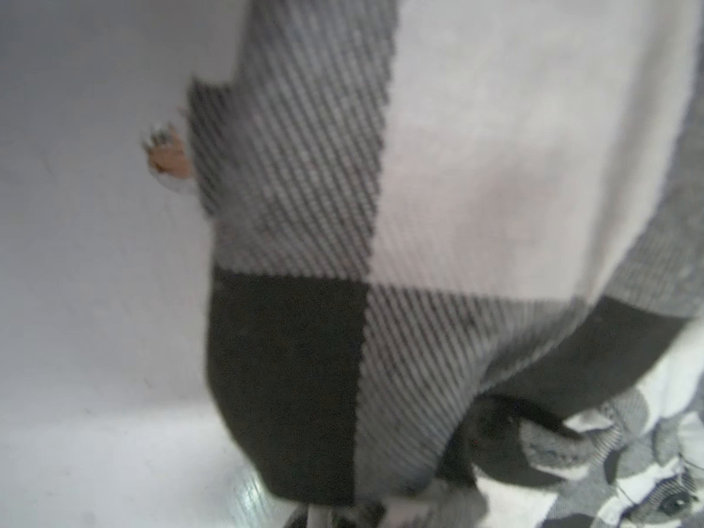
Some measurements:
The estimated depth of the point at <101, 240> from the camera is 6.6cm.
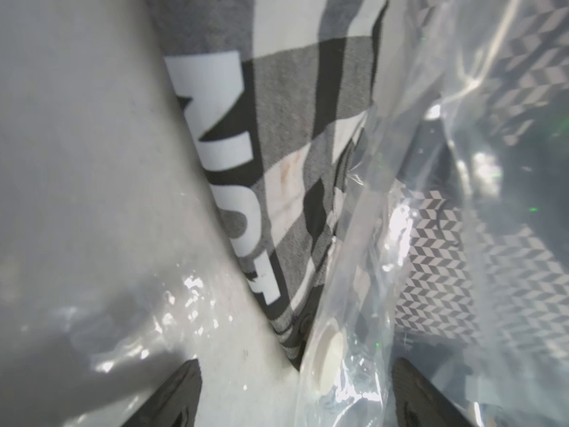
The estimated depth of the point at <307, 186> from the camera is 13.8cm.
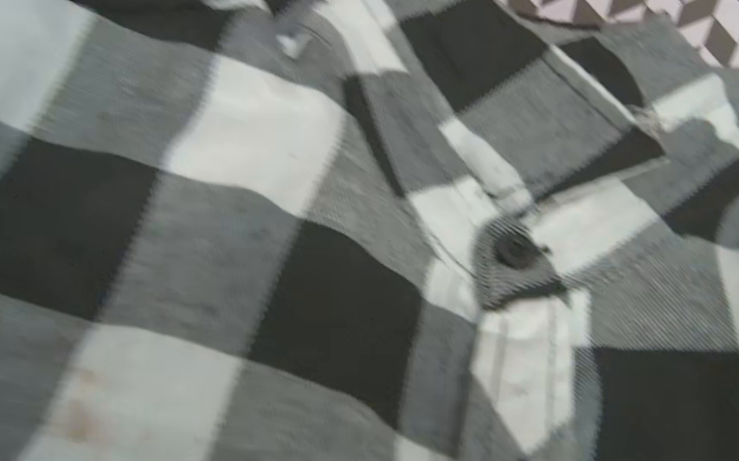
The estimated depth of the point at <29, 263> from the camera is 13.0cm.
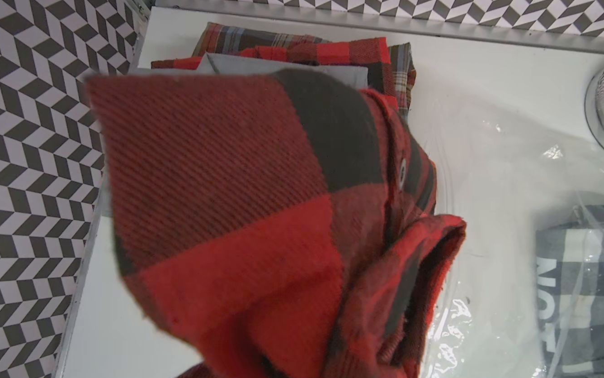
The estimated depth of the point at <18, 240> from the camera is 38.0cm.
